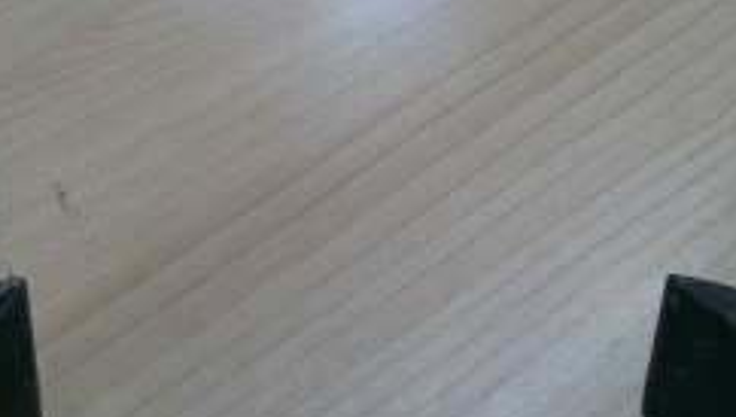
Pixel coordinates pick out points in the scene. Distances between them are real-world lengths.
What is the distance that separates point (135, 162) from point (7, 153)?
4.5 centimetres

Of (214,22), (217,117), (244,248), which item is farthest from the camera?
(214,22)

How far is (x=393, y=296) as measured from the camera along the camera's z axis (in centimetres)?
15.6

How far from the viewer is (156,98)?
0.666 ft

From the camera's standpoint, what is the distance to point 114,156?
0.190m

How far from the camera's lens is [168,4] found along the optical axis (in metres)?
0.232

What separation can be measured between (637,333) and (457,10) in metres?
0.114

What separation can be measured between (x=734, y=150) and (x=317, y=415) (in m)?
0.118

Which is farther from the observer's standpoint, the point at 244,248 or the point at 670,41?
the point at 670,41

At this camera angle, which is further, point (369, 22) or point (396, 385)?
point (369, 22)

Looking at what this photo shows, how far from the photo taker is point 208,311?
0.512 feet

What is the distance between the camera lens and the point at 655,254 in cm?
15.8

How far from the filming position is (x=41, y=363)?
150 millimetres

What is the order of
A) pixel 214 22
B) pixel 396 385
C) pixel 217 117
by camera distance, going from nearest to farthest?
pixel 396 385
pixel 217 117
pixel 214 22

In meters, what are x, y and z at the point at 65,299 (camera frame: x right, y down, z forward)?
(-0.079, 0.023, 0.161)

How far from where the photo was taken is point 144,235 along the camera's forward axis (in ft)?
0.562

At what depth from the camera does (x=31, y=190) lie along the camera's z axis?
0.185 m

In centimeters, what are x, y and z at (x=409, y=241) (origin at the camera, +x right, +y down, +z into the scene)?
(0.9, 0.8, 16.5)

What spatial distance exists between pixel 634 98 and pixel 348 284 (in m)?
0.091

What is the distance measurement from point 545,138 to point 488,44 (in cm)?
3.9

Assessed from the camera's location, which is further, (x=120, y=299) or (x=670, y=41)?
(x=670, y=41)

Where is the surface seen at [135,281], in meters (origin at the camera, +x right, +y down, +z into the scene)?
(-0.060, 0.019, 0.163)
